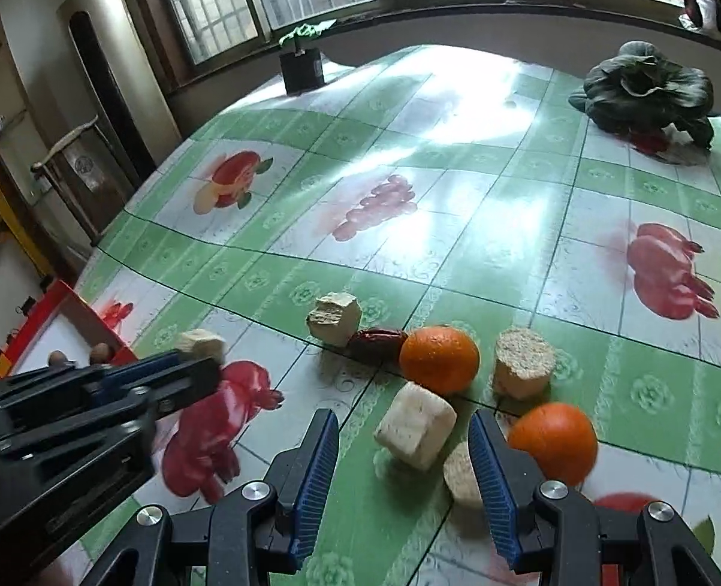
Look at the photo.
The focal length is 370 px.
Q: Give the 3D distance separating the surface at x=540, y=308 and the surface at x=516, y=306. Answer in centimeters. Reply in plain English.
A: Straight-line distance, the surface at x=540, y=308 to the surface at x=516, y=306: 1.3 cm.
Q: Estimate how far from the lens the surface at x=404, y=134 is. Answer in centimeters. Answer in a sentence.
A: The camera sees the surface at x=404, y=134 at a depth of 35.6 cm.
Q: How much distance separates the camera from the surface at x=540, y=308? Answer in centimeters. Answer in a sentence.
A: In this image, the depth of the surface at x=540, y=308 is roughly 17.8 cm.
Q: Estimate how far from the lens the surface at x=138, y=326 is. Answer in centimeters. Answer in a sentence.
A: The distance from the camera to the surface at x=138, y=326 is 27.5 cm.
Q: The surface at x=358, y=211 vs the surface at x=126, y=236: is the first one farther from the camera? Answer yes or no.
A: No
Q: Depth to the surface at x=516, y=306, please. Answer in centimeters. Answer in a sentence.
A: From where the picture was taken, the surface at x=516, y=306 is about 18.3 cm away.
